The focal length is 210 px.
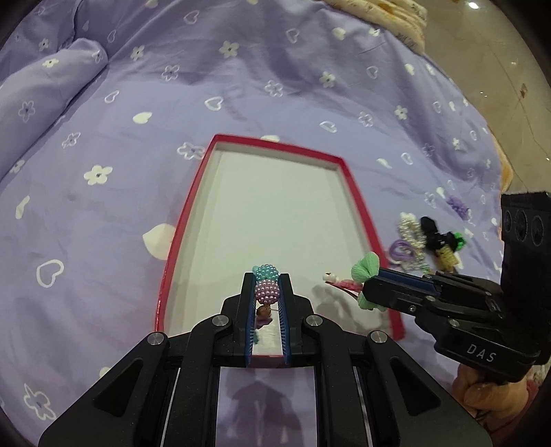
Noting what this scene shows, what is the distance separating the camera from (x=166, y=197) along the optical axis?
226 mm

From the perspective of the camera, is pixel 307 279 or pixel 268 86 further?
pixel 268 86

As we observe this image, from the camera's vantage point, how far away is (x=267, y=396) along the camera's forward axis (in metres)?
0.123

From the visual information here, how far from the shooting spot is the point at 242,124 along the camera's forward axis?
0.355 m

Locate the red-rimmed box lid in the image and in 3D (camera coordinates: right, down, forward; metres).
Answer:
[186, 220], at (-0.081, -0.006, 0.207)

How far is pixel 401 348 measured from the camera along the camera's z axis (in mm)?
56

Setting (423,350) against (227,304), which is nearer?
(227,304)

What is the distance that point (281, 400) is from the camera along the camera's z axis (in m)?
0.122

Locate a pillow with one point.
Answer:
(378, 13)

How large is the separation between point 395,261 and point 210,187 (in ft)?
0.842

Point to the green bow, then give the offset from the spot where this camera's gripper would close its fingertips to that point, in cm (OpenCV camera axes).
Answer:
[366,270], offset (7.6, -0.2, 1.4)

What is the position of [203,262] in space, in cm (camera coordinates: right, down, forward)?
(-5.9, 3.4, 19.3)

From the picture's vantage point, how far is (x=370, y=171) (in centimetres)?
36.3

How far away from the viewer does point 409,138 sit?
480mm

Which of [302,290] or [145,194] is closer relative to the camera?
[302,290]

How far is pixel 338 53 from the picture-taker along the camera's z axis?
37.7 cm

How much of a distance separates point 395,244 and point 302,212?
0.130 m

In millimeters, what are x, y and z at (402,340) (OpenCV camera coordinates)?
(146, 123, 169)

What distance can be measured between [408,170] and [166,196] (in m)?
0.507

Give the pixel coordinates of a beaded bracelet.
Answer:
(266, 291)

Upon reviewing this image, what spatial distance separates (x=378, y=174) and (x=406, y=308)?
0.325 meters
